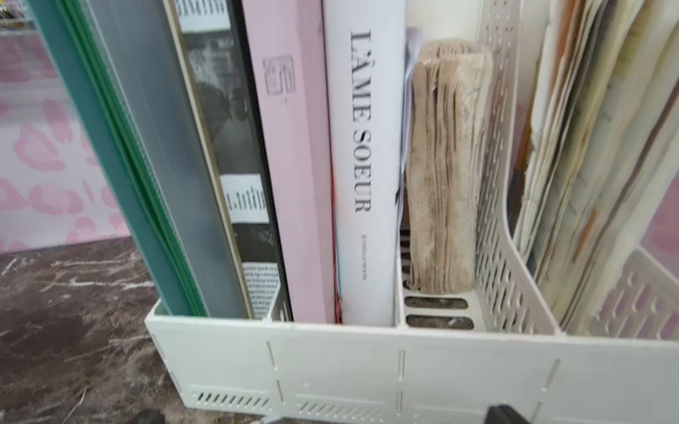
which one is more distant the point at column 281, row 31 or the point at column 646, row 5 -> The point at column 646, row 5
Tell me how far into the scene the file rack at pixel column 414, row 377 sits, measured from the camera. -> 19.4 centimetres
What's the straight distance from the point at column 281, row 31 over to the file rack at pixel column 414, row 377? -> 18.3 centimetres
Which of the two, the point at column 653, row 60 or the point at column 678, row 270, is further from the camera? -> The point at column 678, row 270
